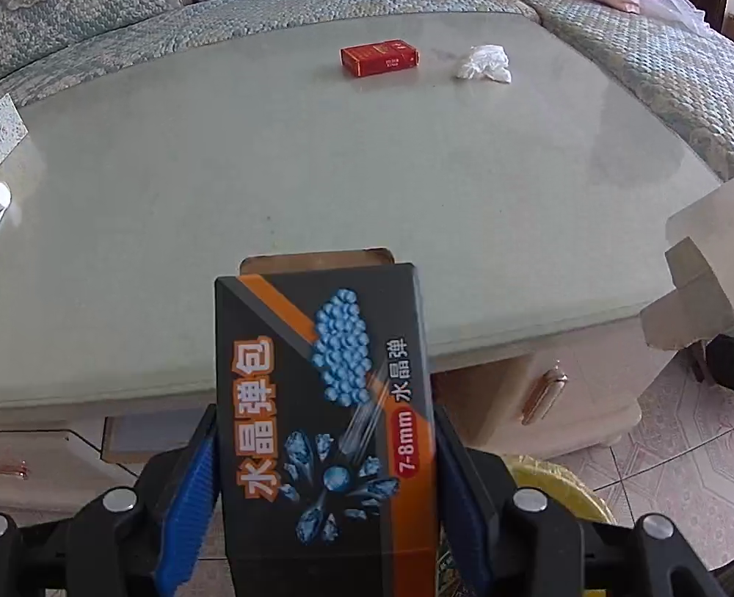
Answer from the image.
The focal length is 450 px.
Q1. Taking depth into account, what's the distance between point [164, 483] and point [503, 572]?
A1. 0.067 meters

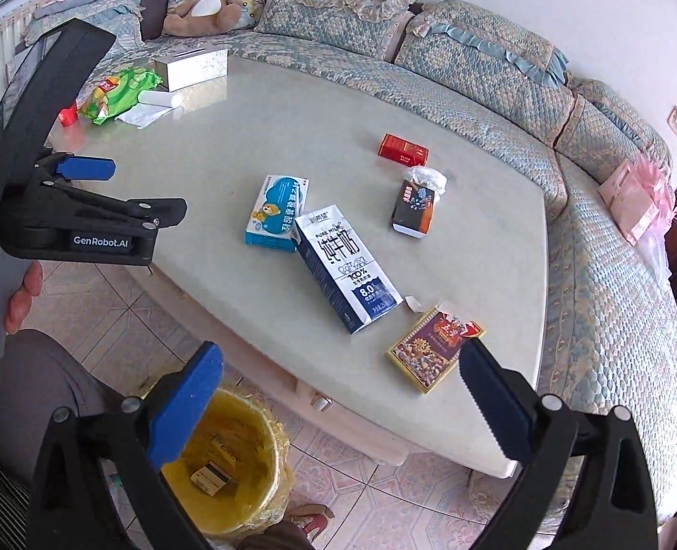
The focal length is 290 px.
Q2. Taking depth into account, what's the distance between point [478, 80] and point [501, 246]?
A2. 1.134 meters

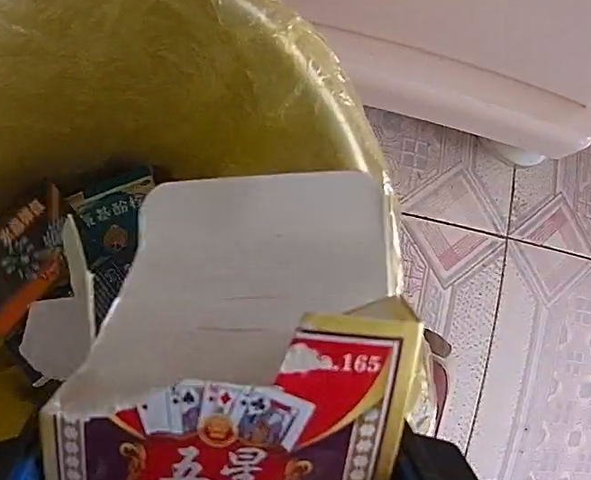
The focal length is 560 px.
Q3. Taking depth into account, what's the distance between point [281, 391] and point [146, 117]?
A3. 0.220 meters

